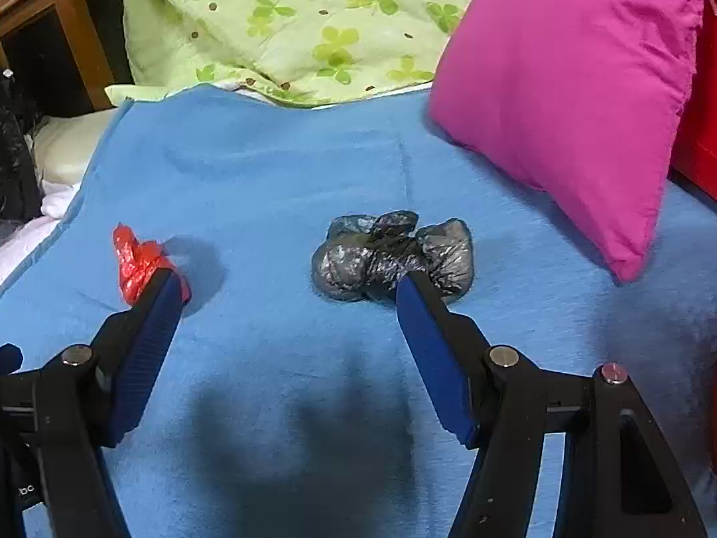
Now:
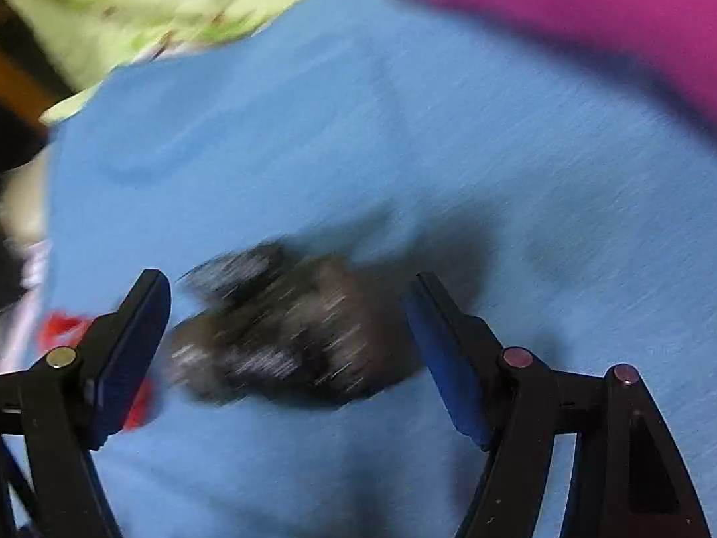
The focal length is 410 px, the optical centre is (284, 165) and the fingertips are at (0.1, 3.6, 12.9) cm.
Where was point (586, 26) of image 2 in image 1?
[526, 172]
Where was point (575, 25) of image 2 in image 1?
[520, 173]
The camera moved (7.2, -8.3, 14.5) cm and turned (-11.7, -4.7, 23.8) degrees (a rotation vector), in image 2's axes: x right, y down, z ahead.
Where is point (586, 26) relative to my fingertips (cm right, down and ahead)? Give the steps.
Same point in image 1: (526, 172)
Lens distortion: too large to triangulate
Depth by eye: about 14.6 cm
Right of the camera: about 14.2 cm
Down from the camera: about -6.6 cm
Offset = (right, down, depth) - fingertips = (14.2, -6.6, 14.6) - (0.1, 3.6, 12.9) = (14.1, -10.2, 1.7) cm
Is that point where the fingertips would close? no
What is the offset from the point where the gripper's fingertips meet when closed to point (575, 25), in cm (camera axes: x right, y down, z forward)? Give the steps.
Same point in image 1: (520, 173)
Lens distortion: too large to triangulate
Depth by eye: about 15.4 cm
Right of the camera: about 14.2 cm
Down from the camera: about -6.9 cm
Offset = (right, down, depth) - fingertips = (14.2, -6.9, 15.4) - (0.1, 3.6, 12.9) = (14.1, -10.5, 2.5) cm
Is that point where the fingertips would close? no
